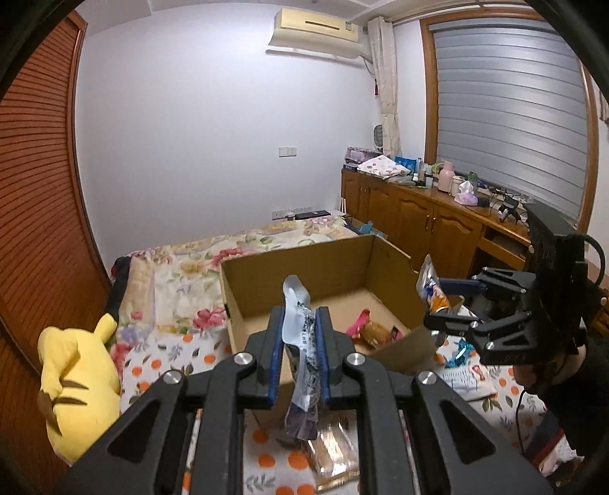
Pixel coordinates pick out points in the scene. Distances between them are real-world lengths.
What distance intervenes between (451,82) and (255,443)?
2.338m

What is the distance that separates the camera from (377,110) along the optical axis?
6.840ft

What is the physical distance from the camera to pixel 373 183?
1.909m

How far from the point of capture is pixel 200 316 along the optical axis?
0.784 metres

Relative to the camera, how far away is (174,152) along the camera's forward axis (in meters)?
1.574

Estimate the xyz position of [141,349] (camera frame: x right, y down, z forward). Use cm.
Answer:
(-29.2, 17.6, 32.4)

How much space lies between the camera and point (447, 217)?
129.9cm

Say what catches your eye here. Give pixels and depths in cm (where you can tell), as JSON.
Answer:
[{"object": "brown snack", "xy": [375, 329], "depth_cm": 35.4}, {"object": "clear-wrapped bar", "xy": [335, 449]}, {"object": "thin silver-grey snack packet", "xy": [303, 358], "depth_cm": 10.3}, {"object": "orange-print bedspread", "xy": [171, 362], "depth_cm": 31.5}, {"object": "yellow plush toy", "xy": [76, 381]}, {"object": "open cardboard box", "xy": [244, 305], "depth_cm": 40.9}]

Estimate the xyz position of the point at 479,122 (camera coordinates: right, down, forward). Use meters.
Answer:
(1.355, -1.000, 1.187)

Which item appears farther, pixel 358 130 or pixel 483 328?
pixel 358 130

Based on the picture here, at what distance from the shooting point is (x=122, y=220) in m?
1.584

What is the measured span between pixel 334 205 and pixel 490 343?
2427 mm

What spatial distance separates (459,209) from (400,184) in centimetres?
58.8

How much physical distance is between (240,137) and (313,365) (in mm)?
2021

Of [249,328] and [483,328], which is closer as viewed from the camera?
[483,328]

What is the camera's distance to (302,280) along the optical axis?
43.5 cm

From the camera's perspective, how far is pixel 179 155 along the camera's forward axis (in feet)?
5.260

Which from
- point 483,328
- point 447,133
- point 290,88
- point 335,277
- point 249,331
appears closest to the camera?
point 483,328
